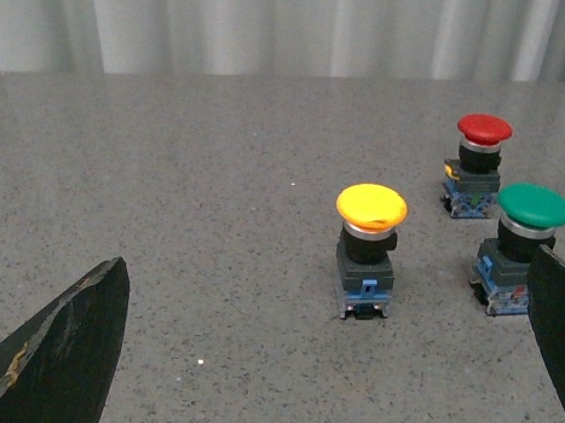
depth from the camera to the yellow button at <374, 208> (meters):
0.266
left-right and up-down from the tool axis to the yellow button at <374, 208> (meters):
right by 0.046; down by 0.083
